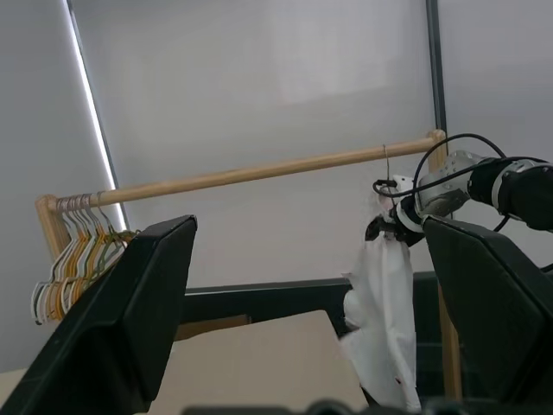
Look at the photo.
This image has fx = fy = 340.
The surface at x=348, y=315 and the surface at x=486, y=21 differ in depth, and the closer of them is the surface at x=348, y=315.
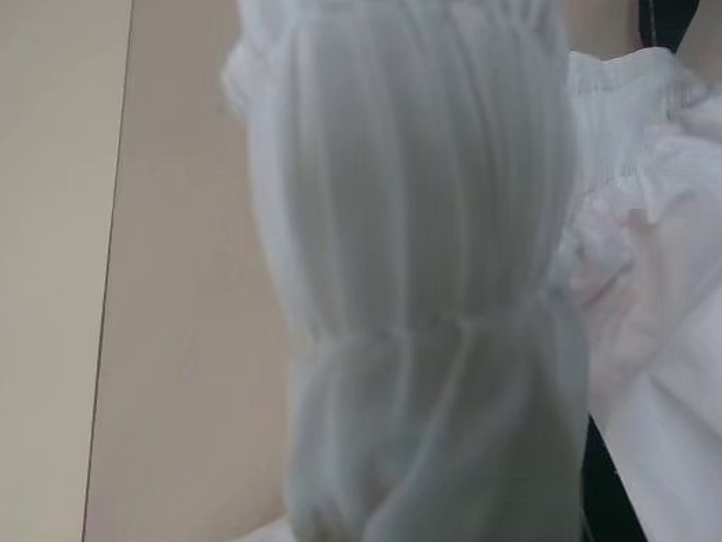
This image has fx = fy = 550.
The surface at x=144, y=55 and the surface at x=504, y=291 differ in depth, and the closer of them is the surface at x=504, y=291.
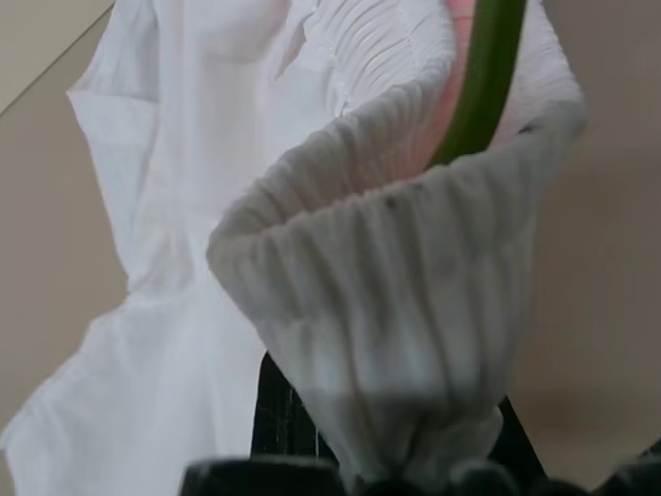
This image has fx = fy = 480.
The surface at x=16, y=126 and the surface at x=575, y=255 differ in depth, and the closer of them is the surface at x=575, y=255.
